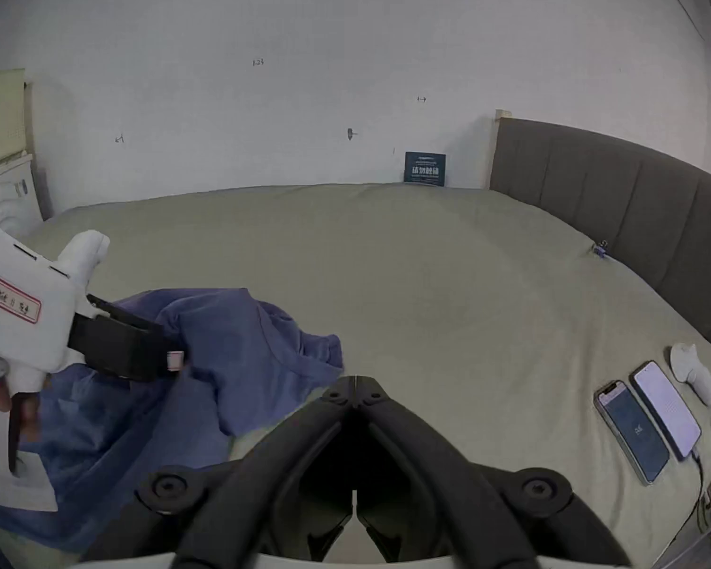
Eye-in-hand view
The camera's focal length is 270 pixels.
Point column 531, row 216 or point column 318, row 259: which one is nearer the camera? point column 318, row 259
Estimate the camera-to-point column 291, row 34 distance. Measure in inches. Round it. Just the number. 25
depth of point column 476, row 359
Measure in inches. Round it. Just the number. 11
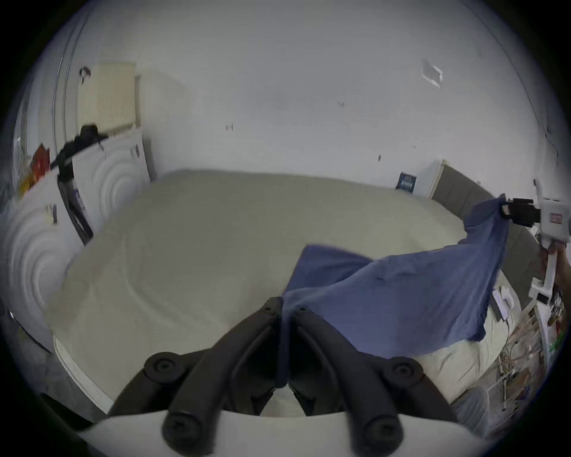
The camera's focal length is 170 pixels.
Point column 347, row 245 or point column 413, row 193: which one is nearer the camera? point column 347, row 245
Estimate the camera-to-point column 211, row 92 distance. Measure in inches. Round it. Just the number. 28
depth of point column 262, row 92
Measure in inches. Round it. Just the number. 29
